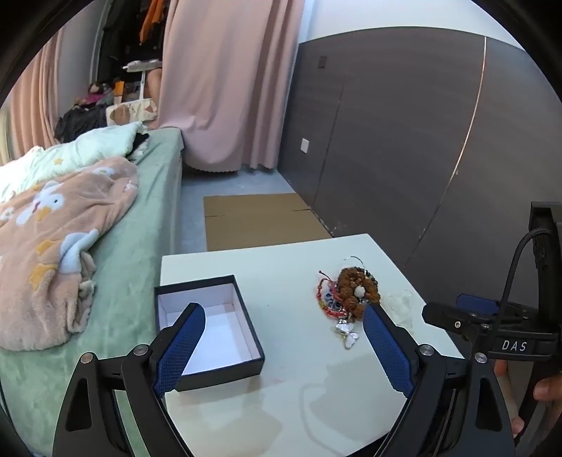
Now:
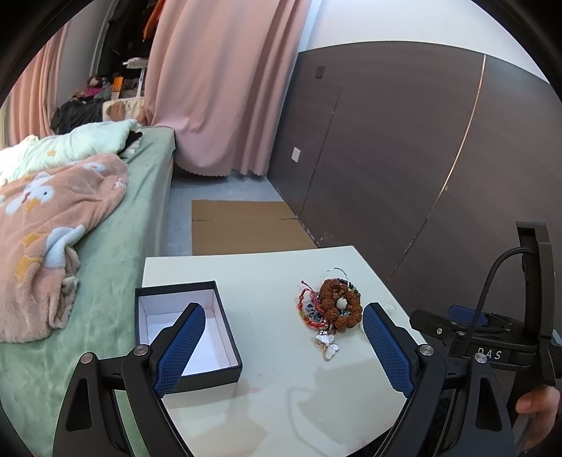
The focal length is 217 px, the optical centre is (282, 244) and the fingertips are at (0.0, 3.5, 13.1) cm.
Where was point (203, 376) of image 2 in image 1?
[223, 370]
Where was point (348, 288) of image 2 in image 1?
[365, 276]
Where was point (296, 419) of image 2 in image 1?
[308, 417]
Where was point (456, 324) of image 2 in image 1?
[476, 316]
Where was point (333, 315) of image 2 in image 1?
[351, 303]
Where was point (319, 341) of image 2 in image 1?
[339, 330]
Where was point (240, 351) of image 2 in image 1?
[262, 343]
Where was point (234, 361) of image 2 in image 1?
[256, 354]
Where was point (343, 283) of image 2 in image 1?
[360, 271]
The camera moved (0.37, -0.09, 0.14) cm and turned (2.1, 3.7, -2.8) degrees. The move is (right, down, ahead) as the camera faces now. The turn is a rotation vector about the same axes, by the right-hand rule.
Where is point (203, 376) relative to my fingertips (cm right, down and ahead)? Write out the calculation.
Match in image 1: (223, 370)
Lens distortion: too large to triangulate
Depth by eye ≈ 16.2 cm
Right of the camera ≈ -7.3 cm
Down from the camera ≈ 12.1 cm
From the fingertips = (right, down, depth) - fingertips = (-7.3, 12.1, 16.2) - (0.0, 3.5, 13.1) = (-7.3, 8.6, 3.1) cm
Between the fingers? no
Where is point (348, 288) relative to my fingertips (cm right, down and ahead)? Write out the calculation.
Match in image 1: (365, 276)
Lens distortion: small
With the camera's turn undone = (365, 276) rotated by (-2.1, -3.7, 2.8) degrees = (348, 287)
Parallax in y = 287 - 288 = -1 px, too small to triangulate
Depth by eye ≈ 34.9 cm
Right of the camera ≈ 11.0 cm
Down from the camera ≈ 7.5 cm
From the fingertips = (right, down, depth) - fingertips = (11.0, 7.5, 34.9) - (0.0, 3.5, 13.1) = (11.0, 4.0, 21.8) cm
Between the fingers? no
